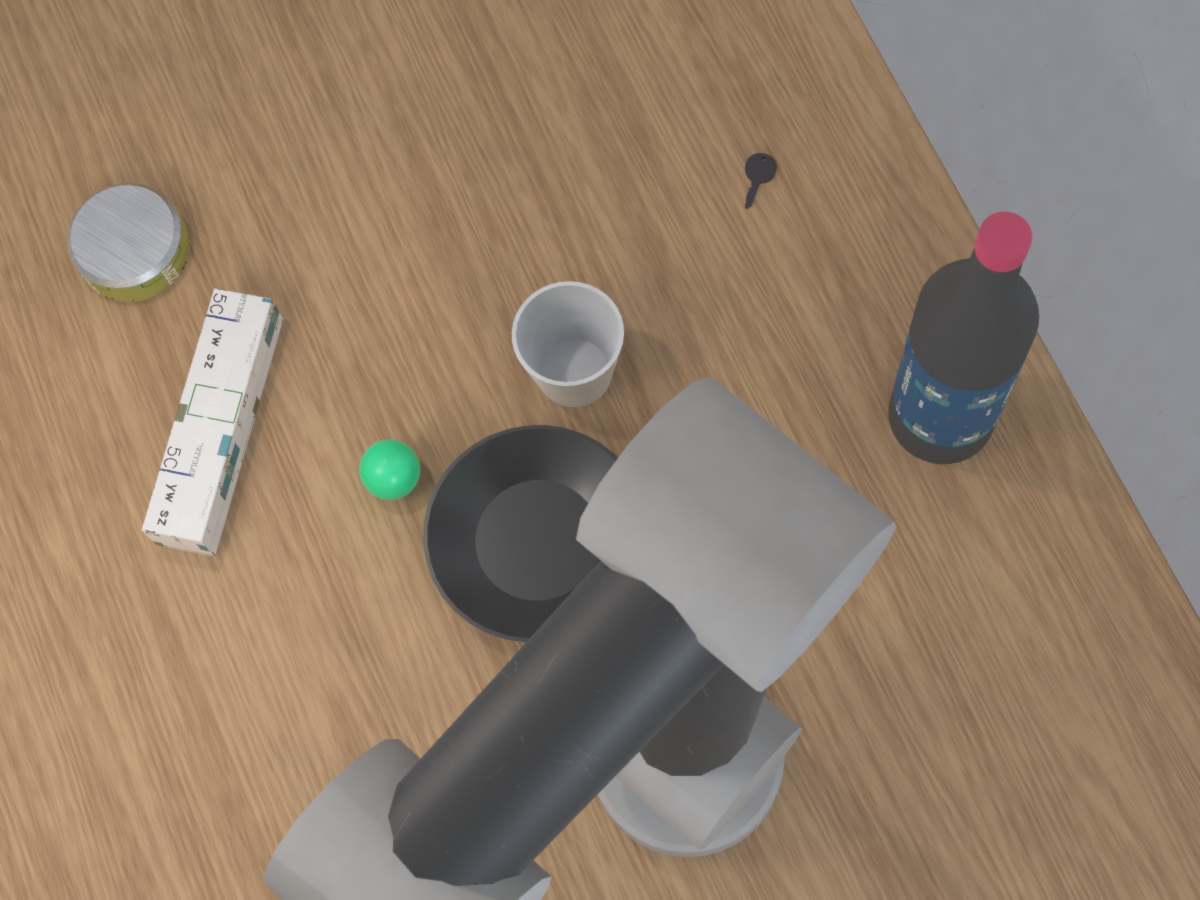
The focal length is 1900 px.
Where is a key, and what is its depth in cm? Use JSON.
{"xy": [758, 173], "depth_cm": 142.0}
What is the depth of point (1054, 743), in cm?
127.9
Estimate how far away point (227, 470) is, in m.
1.34
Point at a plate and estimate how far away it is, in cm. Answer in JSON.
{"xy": [513, 526], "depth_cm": 134.2}
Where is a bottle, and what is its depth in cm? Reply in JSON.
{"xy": [966, 346], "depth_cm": 115.5}
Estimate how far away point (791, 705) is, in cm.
129.6
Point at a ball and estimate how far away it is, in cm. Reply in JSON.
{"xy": [389, 469], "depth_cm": 132.0}
